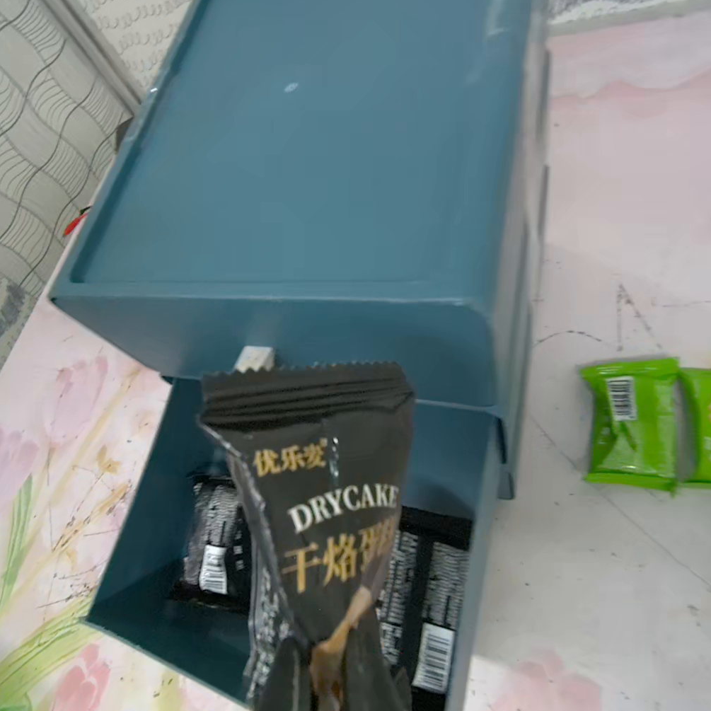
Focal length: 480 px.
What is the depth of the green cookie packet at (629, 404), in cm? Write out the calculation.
Physical size ~ 7.6 cm
Endpoints: (629, 361), (629, 484)
Size in pixels = 484 - 361 = 123 px
Distance from the camera = focal length * physical size / size in pixels = 480 * 7.6 / 123 = 29.7 cm
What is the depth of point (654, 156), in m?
0.373
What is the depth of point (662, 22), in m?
0.422
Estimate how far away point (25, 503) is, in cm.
49.4
